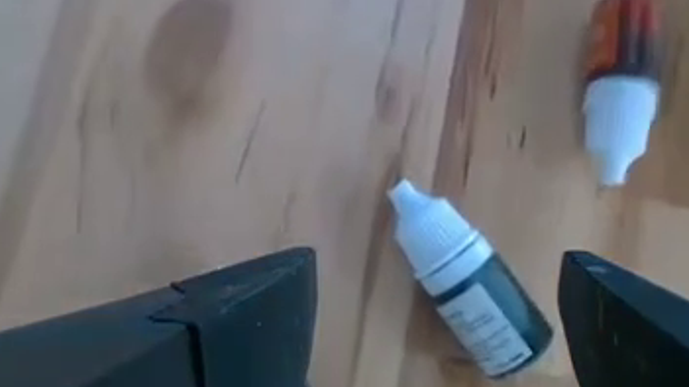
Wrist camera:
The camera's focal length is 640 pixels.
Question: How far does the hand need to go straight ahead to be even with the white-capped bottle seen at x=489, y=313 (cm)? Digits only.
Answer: 2

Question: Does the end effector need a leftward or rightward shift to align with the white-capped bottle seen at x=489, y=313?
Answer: right

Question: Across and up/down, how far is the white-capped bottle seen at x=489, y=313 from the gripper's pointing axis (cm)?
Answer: right 1; down 2

